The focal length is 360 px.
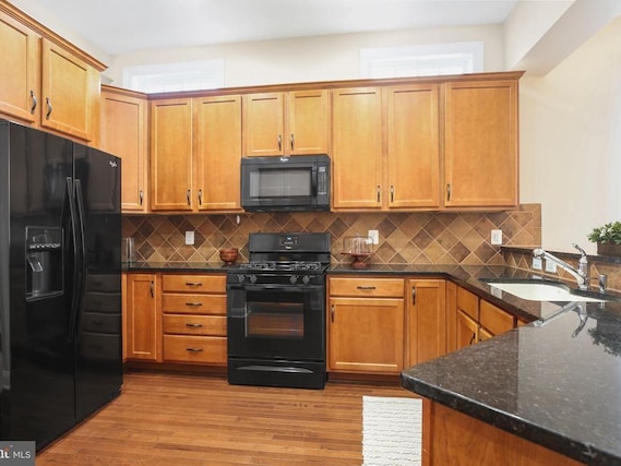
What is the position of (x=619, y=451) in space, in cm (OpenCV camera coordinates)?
(39, 27, 45)

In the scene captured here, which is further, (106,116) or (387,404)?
(106,116)

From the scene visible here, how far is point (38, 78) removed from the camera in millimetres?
2189

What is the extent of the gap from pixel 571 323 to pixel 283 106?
8.30 feet

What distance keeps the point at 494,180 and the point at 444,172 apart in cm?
39

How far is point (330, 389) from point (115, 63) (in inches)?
145

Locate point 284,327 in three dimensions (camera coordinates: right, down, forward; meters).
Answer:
(-0.20, 0.73, 2.76)

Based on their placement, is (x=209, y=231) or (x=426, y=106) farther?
(x=209, y=231)

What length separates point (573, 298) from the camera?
1.82 meters

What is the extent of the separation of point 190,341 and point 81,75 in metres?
2.12

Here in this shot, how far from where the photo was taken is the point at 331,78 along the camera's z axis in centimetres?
330

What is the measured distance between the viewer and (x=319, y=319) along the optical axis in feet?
8.93

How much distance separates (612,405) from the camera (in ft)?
1.89

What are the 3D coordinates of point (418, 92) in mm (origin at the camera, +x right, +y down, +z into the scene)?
(869, -1134, 2889)

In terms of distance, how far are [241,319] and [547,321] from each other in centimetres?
211

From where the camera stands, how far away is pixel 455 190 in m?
2.85

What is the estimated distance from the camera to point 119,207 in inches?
100

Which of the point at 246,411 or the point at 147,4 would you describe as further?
the point at 147,4

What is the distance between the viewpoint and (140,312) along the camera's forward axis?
116 inches

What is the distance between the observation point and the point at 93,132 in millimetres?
2619

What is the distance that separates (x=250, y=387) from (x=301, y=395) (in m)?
0.42
